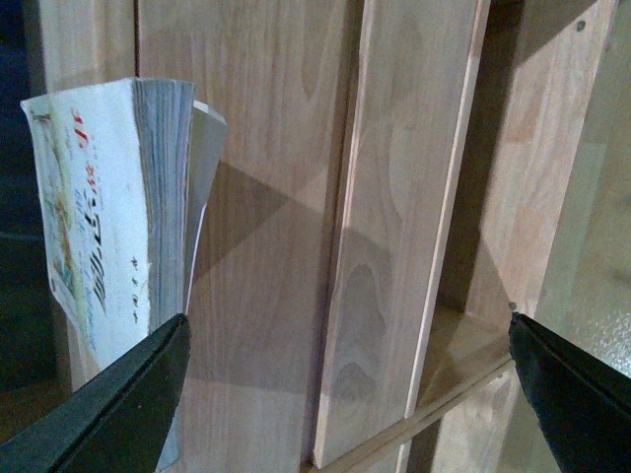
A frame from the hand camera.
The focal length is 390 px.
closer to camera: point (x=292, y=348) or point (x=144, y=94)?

Point (x=144, y=94).

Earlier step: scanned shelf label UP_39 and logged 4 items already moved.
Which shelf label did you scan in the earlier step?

The shelf label I scanned was UP_39.

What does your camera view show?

A thick book with a white, illustrated cover is beside light wooden panels, with two dark gripper fingers at the edge of the view.

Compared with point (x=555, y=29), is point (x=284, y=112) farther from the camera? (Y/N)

N.

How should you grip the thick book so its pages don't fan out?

Pinch firmly across both covers.

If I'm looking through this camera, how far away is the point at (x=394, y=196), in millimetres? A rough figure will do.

354 mm.

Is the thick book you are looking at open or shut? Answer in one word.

Shut

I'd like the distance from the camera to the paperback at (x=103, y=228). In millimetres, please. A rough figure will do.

167 mm.

